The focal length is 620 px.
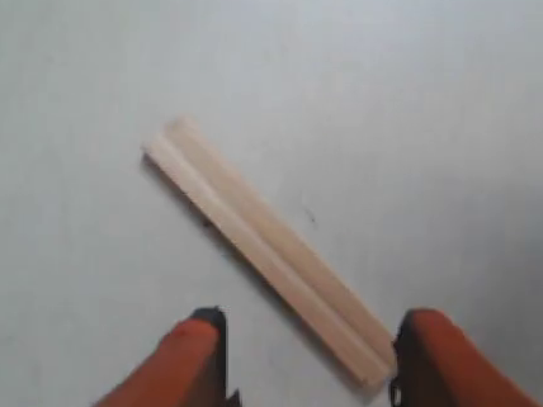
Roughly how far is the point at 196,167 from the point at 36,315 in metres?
0.069

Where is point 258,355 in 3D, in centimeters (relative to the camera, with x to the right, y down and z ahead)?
(-0.4, 5.1, 21.0)

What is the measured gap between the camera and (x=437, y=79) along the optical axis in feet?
0.719

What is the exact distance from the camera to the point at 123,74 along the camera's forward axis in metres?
0.218

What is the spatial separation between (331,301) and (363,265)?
0.055 feet

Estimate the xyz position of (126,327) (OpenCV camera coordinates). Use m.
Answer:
(-0.047, 0.040, 0.210)

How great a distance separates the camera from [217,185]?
0.689 ft

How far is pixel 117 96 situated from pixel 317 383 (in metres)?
0.118

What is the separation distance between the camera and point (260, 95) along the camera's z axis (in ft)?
0.717

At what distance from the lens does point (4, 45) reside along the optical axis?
0.720ft

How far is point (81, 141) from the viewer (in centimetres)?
21.6

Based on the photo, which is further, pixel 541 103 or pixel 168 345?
pixel 541 103

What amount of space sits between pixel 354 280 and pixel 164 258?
64mm

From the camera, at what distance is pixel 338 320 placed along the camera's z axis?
208mm

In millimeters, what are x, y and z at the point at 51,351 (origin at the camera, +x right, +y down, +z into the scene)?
(-70, 48, 210)

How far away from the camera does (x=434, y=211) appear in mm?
215

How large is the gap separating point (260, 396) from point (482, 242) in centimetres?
9.2

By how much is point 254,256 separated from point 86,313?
2.25 inches

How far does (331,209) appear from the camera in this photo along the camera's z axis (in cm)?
21.5

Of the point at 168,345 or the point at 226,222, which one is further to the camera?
the point at 226,222
